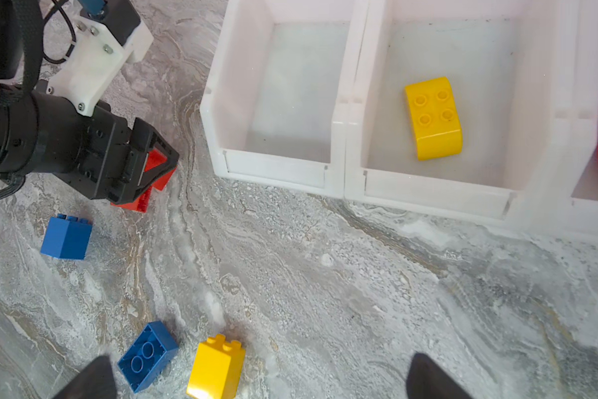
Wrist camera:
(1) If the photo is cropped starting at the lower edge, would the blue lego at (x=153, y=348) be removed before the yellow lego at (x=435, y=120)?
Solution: yes
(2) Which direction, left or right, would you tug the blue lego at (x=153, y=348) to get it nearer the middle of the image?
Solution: right
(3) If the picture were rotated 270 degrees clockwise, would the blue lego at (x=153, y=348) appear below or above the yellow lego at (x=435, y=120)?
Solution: below
